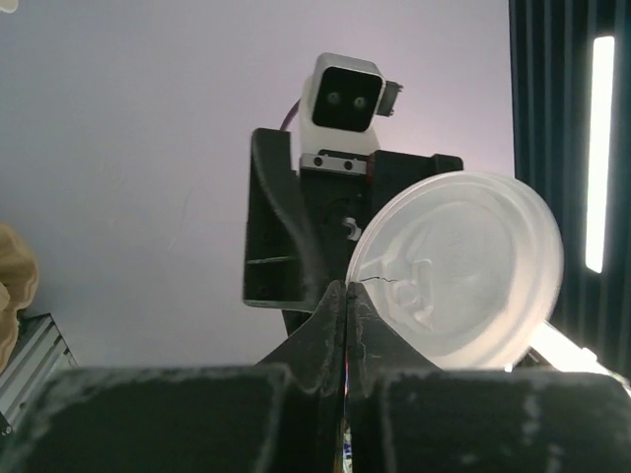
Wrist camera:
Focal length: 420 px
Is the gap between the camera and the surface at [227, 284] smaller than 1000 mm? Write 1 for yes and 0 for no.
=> 1
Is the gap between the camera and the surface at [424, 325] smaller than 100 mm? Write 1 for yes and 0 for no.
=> 0
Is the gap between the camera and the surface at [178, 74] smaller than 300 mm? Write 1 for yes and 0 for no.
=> 0
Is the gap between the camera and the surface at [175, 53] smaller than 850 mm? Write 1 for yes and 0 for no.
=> 1
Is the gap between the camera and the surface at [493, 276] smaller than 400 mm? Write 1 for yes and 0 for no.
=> 1
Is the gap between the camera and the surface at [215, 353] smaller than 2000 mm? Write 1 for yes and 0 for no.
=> 1
